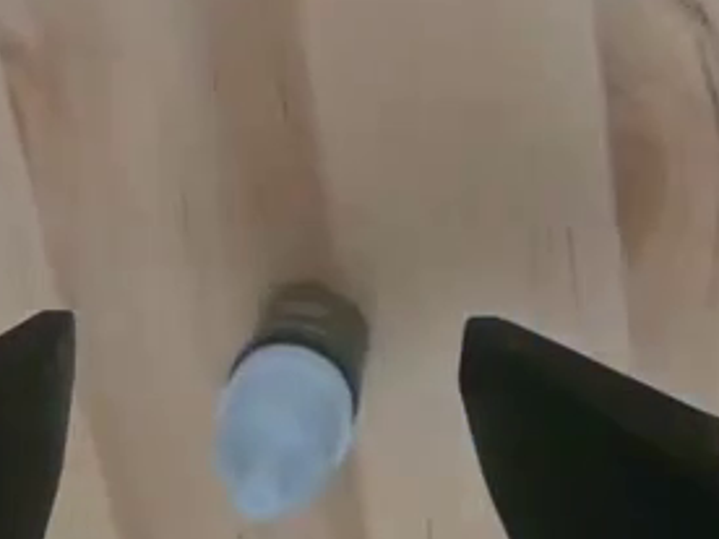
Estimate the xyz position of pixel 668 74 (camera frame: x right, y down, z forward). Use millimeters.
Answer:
(43, -28, 126)

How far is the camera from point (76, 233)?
0.141 metres

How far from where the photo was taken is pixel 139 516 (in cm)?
15.7

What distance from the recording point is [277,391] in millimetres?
115

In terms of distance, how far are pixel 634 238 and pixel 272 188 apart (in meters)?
0.054

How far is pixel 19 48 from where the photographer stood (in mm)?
131

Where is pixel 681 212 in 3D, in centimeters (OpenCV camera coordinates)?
(4.6, -0.9, 13.2)

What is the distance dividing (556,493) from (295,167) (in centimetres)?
6.5

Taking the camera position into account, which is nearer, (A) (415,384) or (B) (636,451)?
(B) (636,451)

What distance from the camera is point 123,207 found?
0.138 m

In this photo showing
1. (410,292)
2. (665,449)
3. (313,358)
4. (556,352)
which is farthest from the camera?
(410,292)

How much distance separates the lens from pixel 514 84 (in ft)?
0.420

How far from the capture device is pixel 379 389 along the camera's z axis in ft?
0.475

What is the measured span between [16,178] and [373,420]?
74 mm

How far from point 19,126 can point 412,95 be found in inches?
2.58

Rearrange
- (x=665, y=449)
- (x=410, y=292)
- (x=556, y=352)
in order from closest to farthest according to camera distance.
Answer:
(x=665, y=449) < (x=556, y=352) < (x=410, y=292)

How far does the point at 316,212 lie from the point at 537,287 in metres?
0.036

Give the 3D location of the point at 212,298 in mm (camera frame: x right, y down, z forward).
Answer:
(-25, 5, 142)

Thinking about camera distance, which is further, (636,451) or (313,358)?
(313,358)

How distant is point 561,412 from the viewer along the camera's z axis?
0.087 metres

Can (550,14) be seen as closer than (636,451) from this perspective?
No

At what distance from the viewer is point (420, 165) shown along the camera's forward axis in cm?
13.3

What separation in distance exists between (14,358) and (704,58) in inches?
3.95
